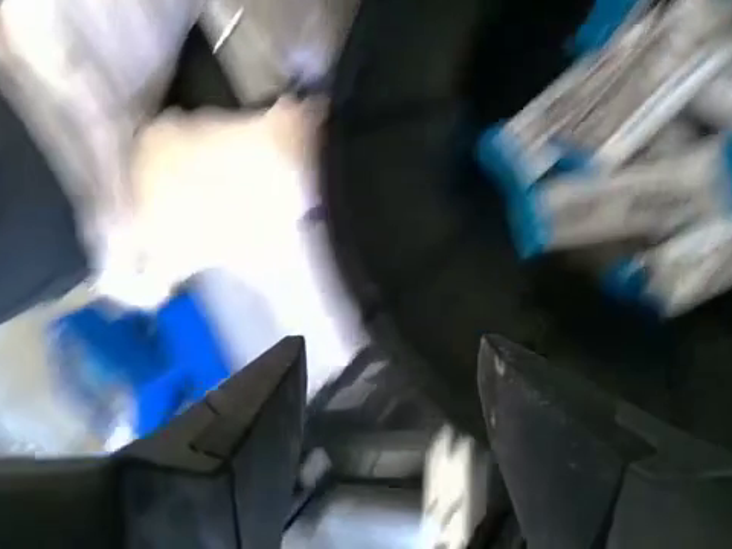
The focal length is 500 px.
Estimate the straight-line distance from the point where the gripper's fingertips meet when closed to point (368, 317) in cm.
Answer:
6.9

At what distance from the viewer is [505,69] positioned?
7.98 inches

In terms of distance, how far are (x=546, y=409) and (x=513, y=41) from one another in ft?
0.540

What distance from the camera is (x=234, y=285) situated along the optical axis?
2.595 ft

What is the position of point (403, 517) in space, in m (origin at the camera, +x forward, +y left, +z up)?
(0.393, -0.029, -0.192)

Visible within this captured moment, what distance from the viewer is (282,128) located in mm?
613

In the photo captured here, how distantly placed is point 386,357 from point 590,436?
0.385 feet

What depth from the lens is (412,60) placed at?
0.163m

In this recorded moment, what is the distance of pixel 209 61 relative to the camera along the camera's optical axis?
0.774 m

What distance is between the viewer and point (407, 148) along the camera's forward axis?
0.625ft

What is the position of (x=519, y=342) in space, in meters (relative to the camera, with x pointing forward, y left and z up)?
(0.207, -0.063, -0.028)

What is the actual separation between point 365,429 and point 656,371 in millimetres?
247

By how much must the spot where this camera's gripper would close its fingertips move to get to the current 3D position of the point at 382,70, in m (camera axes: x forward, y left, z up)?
(0.047, 0.002, 0.082)

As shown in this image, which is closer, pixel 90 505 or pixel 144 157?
pixel 90 505

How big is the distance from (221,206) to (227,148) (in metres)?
0.077

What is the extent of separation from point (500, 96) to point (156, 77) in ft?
2.151

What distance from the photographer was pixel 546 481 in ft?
0.258

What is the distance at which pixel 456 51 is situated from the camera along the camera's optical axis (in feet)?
0.584

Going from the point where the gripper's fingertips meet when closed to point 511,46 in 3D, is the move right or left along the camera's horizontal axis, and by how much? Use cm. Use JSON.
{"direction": "right", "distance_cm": 5.0}

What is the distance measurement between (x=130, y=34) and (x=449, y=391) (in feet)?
2.265

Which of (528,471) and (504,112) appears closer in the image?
(528,471)

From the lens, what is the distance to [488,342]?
0.334ft

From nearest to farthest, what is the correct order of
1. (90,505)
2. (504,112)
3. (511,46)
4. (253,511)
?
(90,505), (253,511), (511,46), (504,112)

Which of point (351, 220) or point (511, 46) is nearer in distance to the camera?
point (351, 220)

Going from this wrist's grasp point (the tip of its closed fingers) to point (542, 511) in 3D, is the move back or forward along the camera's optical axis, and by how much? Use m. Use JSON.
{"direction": "back", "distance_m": 0.029}

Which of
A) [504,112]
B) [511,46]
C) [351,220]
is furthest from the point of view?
[504,112]

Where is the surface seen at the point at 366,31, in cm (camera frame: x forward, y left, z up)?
(13.9, 0.0, 6.9)
